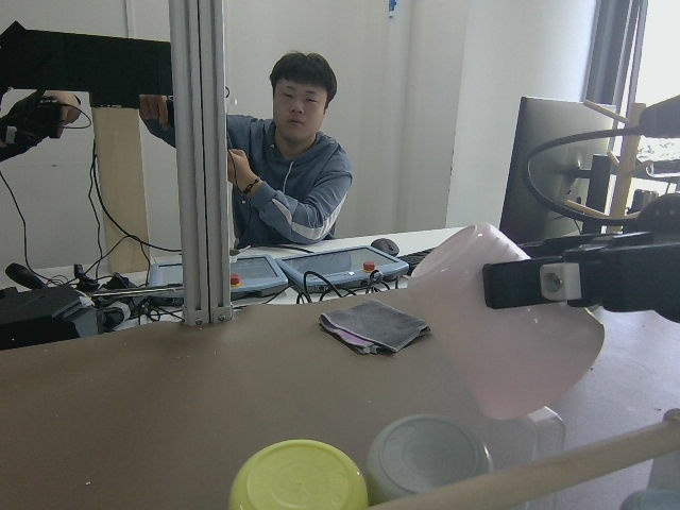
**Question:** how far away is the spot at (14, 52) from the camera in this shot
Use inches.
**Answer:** I'd say 39.6 inches.

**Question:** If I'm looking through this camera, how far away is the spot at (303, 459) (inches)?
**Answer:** Looks like 8.1 inches.

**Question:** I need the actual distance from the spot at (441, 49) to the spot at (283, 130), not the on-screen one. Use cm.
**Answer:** Somewhere around 118.5 centimetres.

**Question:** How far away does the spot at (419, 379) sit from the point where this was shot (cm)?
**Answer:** It's about 59.8 centimetres away.

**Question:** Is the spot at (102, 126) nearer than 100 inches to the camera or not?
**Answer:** Yep.

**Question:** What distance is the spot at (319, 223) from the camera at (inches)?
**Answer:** I'd estimate 57.9 inches.

